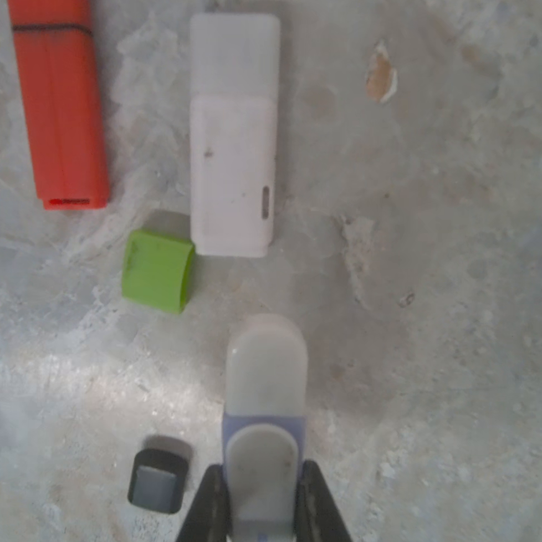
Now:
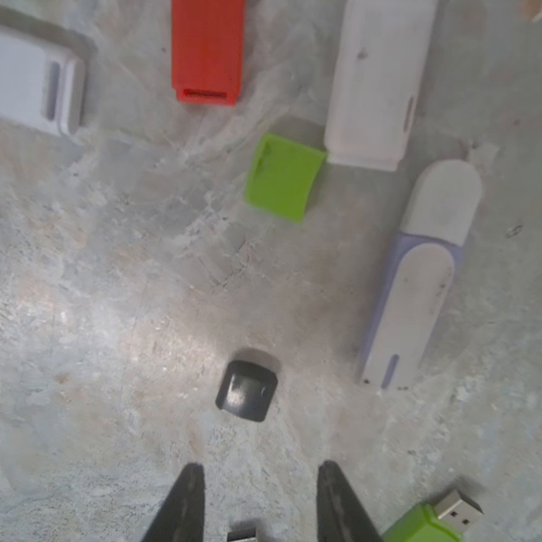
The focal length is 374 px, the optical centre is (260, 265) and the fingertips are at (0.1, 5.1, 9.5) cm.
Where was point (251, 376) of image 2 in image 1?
[158, 467]
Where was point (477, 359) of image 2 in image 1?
[396, 433]
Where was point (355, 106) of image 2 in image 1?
[211, 201]
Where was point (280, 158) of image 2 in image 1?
[147, 255]
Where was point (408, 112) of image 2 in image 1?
[265, 201]
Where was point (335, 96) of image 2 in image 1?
[192, 192]
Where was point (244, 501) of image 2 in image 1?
out of view
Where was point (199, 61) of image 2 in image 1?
[58, 174]
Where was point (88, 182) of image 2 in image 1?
out of view
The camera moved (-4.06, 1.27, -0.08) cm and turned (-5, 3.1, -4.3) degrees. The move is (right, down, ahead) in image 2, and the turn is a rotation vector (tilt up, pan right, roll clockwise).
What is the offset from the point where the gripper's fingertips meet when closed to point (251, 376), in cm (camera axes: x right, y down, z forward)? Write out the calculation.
In image 1: (158, 467)
Lens distortion: small
Corrected for the turn = (158, 467) rotated by (5, -3.1, 4.3) degrees = (127, 421)
Parallax in x = 127 - 251 = -124 px
Pixels from centre = 127 - 260 = -133 px
Depth = (focal length * move right - pixels from centre * move ahead) / parallax = (374 * (-4.06) - (-133) * (-0.08)) / (-124) = (-1518.44 - 10.64) / (-124) = -1529.08 / (-124) = 12.3 cm
Right of the camera ≈ -0.3 cm
Down from the camera ≈ 3.4 cm
From the fingertips = (right, down, depth) - fingertips = (-0.3, 3.4, 12.3) - (0.1, 5.1, 9.5) = (-0.4, -1.7, 2.8) cm
Between the fingers? no
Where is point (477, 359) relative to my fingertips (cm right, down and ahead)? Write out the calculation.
In image 1: (396, 433)
Lens distortion: small
Corrected for the turn = (396, 433) rotated by (5, -3.1, 4.3) degrees = (358, 401)
Parallax in x = 358 - 477 = -119 px
Pixels from centre = 358 - 260 = 98 px
Depth = (focal length * move right - pixels from centre * move ahead) / parallax = (374 * (-4.06) - 98 * (-0.08)) / (-119) = (-1518.44 - (-7.84)) / (-119) = -1510.6 / (-119) = 12.7 cm
Right of the camera ≈ 7.4 cm
Down from the camera ≈ 3.0 cm
From the fingertips = (right, down, depth) - fingertips = (7.4, 3.0, 12.7) - (0.1, 5.1, 9.5) = (7.3, -2.1, 3.2) cm
Between the fingers? no
